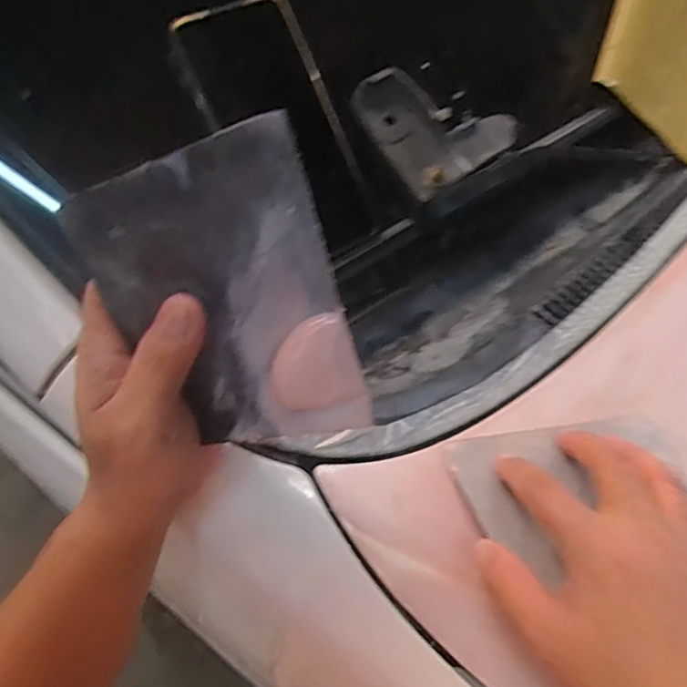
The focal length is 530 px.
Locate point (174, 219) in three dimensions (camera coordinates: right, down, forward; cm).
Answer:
(-6.5, -4.8, 20.7)

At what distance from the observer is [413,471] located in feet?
1.072

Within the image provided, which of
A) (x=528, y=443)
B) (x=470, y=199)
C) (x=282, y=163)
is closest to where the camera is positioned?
(x=282, y=163)

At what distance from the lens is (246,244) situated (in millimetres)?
211

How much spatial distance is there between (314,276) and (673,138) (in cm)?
37.2

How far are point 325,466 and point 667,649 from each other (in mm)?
182

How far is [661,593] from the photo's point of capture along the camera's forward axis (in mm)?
224

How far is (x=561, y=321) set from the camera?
0.372 metres

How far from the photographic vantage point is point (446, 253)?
38.6 cm

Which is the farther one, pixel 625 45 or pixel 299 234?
pixel 625 45

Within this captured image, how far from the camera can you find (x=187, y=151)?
19.1 centimetres

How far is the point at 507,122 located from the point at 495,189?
0.058 metres

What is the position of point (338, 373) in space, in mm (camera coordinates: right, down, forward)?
(-2, 13, 235)

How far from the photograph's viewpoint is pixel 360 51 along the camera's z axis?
0.371 meters

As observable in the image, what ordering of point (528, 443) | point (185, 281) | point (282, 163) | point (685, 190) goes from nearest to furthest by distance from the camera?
point (282, 163) < point (185, 281) < point (528, 443) < point (685, 190)

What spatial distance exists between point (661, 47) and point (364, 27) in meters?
0.252

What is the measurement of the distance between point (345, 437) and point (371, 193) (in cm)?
16.4

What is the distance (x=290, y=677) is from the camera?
1.774 ft

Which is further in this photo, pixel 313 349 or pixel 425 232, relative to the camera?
pixel 425 232

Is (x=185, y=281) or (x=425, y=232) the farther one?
(x=425, y=232)

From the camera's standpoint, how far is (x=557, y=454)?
32.7cm

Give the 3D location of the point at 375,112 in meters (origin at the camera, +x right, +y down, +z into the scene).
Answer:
(0.022, -0.159, 0.369)

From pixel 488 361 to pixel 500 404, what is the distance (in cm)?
3.0
